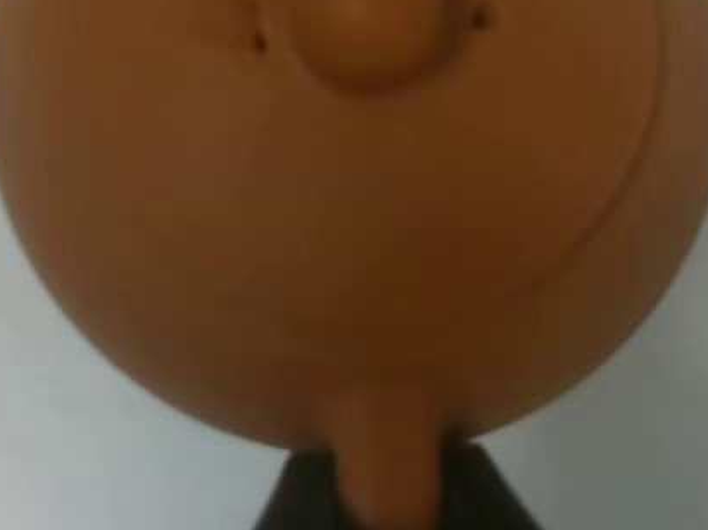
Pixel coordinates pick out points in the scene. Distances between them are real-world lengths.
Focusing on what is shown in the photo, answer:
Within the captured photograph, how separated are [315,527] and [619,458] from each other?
144mm

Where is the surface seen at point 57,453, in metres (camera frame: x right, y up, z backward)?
(-0.063, -0.040, -0.225)

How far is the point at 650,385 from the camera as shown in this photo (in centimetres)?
22.9

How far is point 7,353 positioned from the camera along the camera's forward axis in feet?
0.746

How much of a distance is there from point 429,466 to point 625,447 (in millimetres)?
131

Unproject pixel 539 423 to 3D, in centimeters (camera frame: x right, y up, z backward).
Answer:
(4.0, -3.4, -22.8)

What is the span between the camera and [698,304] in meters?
0.231

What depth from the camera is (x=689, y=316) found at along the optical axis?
0.231m

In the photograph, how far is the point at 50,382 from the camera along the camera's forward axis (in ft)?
0.743

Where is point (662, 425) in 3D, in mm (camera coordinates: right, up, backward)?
(66, -34, -228)

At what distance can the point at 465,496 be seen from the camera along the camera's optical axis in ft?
0.337

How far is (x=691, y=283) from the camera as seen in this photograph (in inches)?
9.11

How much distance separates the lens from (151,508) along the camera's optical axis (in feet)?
0.732

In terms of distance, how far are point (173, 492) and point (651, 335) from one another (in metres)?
0.108

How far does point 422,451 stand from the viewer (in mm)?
109
